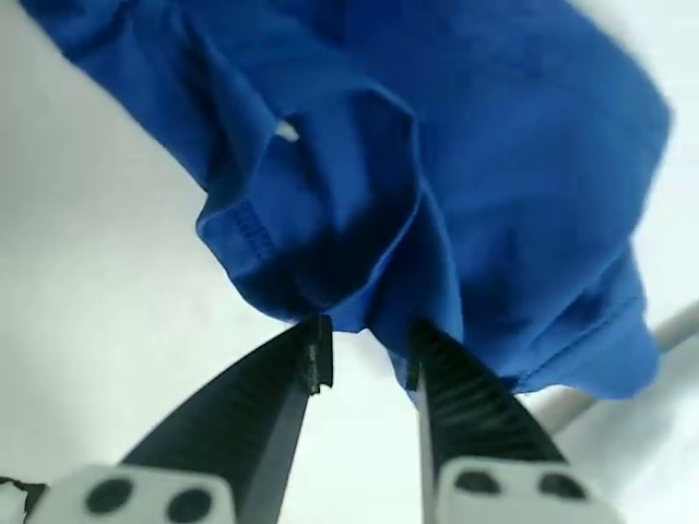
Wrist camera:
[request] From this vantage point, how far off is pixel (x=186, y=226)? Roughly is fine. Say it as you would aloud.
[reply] one hundred sixty-two millimetres
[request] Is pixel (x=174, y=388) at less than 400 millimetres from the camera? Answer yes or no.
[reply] yes
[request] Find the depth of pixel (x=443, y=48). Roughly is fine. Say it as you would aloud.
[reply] one hundred twenty-six millimetres
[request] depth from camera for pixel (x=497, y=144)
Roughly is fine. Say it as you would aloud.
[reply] one hundred thirty millimetres
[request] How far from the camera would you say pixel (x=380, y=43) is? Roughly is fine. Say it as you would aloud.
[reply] one hundred twenty-nine millimetres
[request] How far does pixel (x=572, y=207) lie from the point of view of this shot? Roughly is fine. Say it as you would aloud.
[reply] one hundred thirty millimetres
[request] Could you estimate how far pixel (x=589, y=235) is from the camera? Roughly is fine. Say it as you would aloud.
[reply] one hundred thirty millimetres
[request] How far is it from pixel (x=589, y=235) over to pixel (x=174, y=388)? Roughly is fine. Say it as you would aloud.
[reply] one hundred fifty-four millimetres
